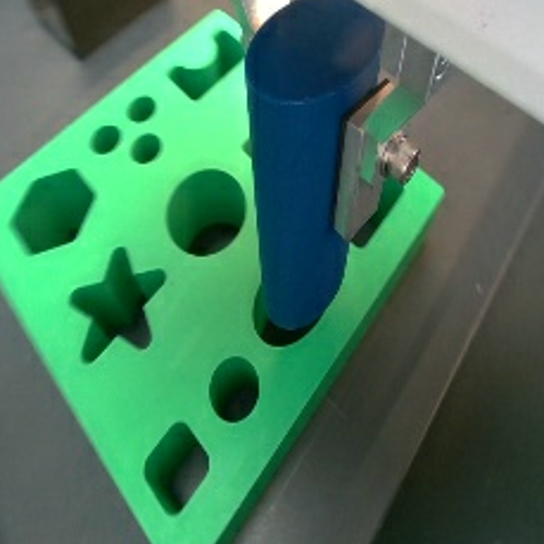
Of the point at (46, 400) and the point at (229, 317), the point at (229, 317) is higher.
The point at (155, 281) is 41 mm above the table.
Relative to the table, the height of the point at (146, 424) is 49 mm.
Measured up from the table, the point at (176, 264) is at 49 mm.
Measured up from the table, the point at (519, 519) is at 86 mm.
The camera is 248 mm above the table.
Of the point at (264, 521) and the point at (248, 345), the point at (264, 521) is lower.
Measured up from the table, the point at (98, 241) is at 50 mm.
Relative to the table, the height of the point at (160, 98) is 50 mm.
